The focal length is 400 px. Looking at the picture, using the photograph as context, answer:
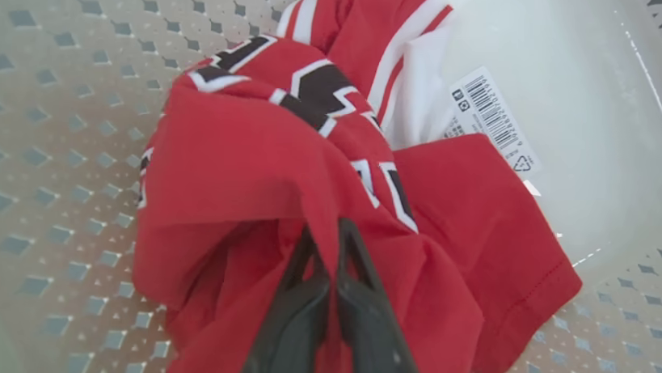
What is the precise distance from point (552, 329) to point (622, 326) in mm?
26

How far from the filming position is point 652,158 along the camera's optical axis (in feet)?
0.636

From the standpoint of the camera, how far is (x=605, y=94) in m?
0.202

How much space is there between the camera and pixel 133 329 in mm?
137

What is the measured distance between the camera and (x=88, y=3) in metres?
0.131

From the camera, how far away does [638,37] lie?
0.188 metres

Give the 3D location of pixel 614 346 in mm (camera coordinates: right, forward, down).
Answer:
(110, 143, 62)

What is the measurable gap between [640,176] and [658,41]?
6.5 cm

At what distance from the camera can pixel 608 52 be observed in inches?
7.78

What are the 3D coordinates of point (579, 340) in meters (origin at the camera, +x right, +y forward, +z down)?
(0.102, 0.154, 0.063)

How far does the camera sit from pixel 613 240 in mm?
192

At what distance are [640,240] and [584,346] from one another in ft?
0.219

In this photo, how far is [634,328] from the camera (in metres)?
0.145

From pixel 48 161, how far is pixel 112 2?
6.0 cm

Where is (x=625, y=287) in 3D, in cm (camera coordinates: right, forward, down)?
(12.9, 16.5, 4.4)

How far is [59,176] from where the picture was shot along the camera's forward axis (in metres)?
0.139
